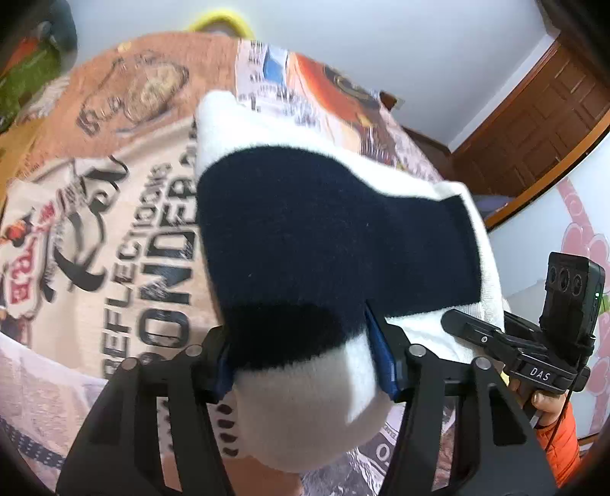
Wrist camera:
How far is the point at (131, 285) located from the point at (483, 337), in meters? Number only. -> 0.258
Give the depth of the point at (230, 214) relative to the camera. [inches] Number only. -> 4.2
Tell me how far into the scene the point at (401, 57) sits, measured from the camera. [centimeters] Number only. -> 102.3
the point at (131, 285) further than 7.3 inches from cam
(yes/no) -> No
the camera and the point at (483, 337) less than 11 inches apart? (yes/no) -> Yes
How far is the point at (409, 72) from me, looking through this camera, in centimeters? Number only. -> 113.2
